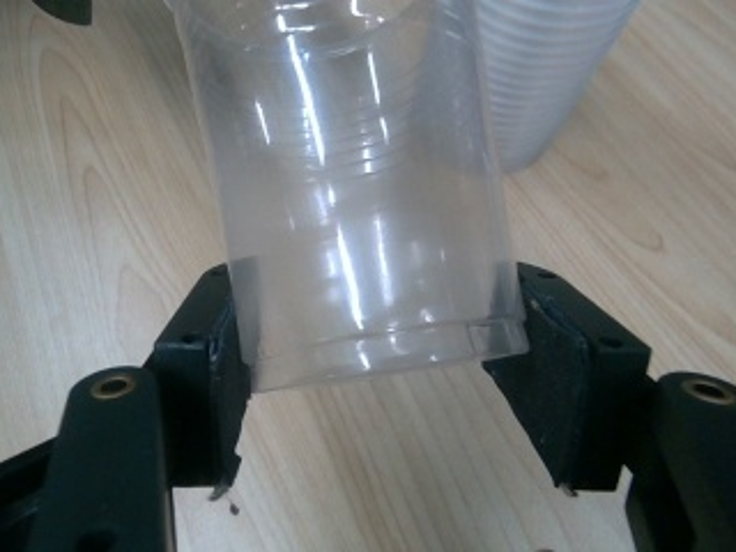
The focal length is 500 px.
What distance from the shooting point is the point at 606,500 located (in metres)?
0.195

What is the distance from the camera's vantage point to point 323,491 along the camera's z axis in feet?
0.613

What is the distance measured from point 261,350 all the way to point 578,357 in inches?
1.86

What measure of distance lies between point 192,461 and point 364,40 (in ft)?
0.223

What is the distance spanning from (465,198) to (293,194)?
27 millimetres

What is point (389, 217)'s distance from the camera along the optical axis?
76mm

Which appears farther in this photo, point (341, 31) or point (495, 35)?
point (495, 35)

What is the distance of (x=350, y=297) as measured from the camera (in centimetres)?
7.6

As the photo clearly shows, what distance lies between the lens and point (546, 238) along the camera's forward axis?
0.237 metres

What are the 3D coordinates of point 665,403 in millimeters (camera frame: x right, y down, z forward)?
(38, 17, 68)

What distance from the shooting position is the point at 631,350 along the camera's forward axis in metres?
0.072

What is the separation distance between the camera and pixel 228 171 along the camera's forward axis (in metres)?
0.080

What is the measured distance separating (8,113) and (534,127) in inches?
10.15

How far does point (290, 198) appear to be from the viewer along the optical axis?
77mm

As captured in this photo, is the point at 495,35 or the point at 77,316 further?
the point at 77,316

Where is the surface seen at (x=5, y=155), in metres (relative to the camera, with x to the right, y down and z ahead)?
(-0.180, -0.060, 0.232)

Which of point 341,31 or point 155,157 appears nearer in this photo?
point 341,31

